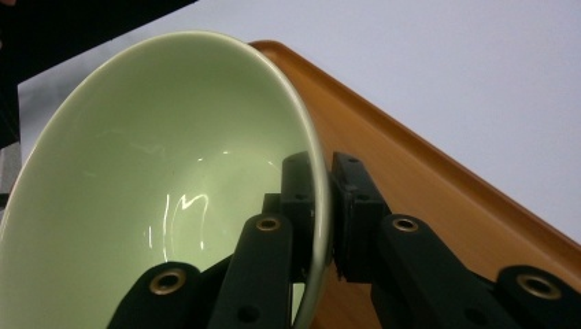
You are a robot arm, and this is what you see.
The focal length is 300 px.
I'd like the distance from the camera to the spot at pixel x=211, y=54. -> ~12.3 centimetres
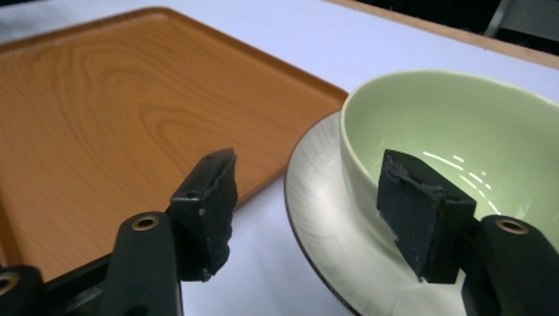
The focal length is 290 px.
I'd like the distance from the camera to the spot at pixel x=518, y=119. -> ~16.3 centimetres
